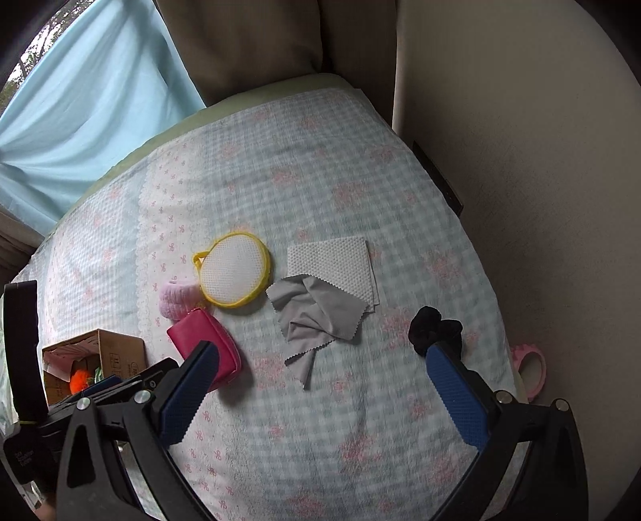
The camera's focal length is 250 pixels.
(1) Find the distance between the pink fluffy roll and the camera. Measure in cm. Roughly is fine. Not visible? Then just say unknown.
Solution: Estimated at 27 centimeters.
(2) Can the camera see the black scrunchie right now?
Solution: Yep.
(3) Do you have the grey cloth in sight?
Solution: Yep.
